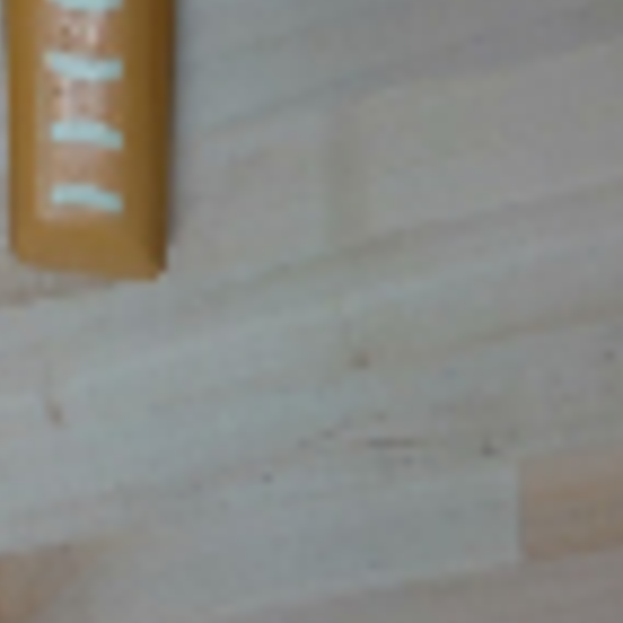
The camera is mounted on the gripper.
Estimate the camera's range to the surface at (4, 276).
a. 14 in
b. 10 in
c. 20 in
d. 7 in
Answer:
a
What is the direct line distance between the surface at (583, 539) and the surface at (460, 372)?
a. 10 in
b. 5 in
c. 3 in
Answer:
c
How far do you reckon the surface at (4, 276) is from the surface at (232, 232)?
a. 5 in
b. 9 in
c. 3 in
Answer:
c
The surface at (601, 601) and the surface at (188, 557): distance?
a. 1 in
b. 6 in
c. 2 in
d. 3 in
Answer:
b
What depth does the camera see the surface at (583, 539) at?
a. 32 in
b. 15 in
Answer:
b
